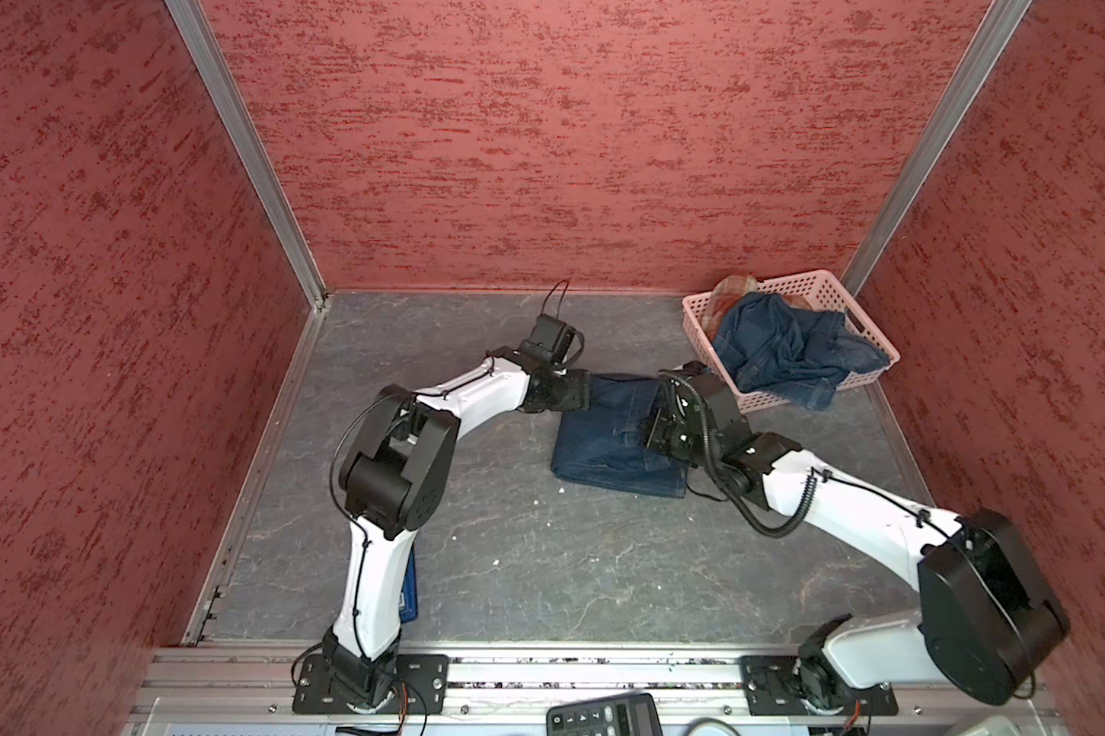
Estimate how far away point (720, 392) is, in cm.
66.8
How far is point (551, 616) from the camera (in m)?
0.814
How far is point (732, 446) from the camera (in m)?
0.677
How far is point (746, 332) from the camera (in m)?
1.053
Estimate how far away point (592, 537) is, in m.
0.889
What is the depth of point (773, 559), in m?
0.873
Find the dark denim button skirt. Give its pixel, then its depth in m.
(601, 441), 0.909 m
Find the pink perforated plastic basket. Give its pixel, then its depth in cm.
(817, 291), 121.1 cm
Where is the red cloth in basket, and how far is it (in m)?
(732, 286), 1.110 m
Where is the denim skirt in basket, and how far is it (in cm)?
(768, 343), 104.0 cm
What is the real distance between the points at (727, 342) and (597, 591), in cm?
51.8
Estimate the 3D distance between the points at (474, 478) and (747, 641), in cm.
49.0
